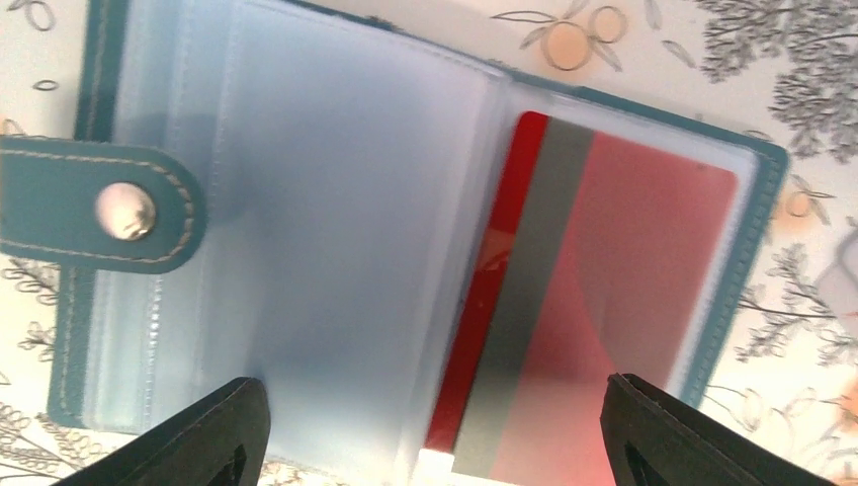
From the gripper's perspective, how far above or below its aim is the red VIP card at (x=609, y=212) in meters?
Up 0.037 metres.
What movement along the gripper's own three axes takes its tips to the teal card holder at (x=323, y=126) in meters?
Left 0.027 metres / up 0.054 metres / forward 0.028 metres.
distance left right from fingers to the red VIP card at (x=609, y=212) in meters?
Right 0.038 metres.
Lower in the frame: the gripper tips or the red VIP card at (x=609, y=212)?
The gripper tips.
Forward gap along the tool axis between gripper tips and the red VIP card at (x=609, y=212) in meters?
Around 0.021 metres.
